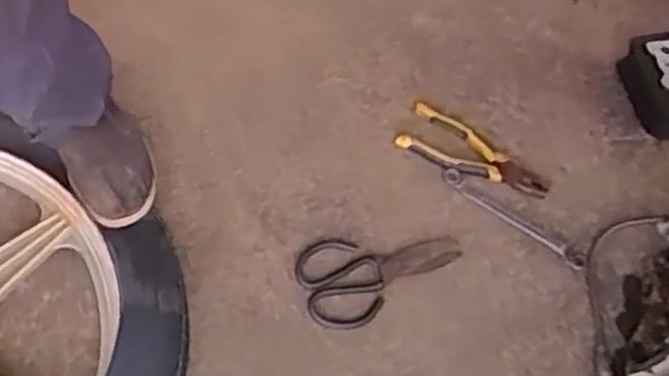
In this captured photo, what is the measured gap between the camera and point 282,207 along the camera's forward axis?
968 millimetres

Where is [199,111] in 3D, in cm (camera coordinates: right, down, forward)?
(-18.1, -10.2, 100.8)

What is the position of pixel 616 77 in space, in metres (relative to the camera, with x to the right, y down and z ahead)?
(0.383, -0.155, 1.121)

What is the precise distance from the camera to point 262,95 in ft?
3.453

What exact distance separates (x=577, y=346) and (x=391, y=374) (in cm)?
23.2

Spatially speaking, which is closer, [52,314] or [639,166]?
[52,314]

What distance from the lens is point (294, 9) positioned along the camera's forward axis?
3.733ft

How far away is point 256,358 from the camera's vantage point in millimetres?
867

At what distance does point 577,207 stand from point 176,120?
532 millimetres

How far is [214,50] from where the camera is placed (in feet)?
3.518

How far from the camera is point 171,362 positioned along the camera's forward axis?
0.775 meters

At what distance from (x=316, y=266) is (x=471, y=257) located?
7.58 inches

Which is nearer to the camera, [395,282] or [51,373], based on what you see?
[51,373]

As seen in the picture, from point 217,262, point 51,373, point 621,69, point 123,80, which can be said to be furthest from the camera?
point 621,69

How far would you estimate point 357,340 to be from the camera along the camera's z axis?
0.892m

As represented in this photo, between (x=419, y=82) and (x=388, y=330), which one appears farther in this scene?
(x=419, y=82)

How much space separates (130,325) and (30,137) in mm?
265

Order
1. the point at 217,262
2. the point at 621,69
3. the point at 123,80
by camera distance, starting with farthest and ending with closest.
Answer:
the point at 621,69 → the point at 123,80 → the point at 217,262

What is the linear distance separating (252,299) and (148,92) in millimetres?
322

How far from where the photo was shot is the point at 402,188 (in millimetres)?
1005

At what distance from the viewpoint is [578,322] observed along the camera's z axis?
97.9 cm

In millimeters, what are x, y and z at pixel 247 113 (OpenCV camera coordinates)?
(-118, -101, 1029)

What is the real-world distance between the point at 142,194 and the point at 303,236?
0.697 feet
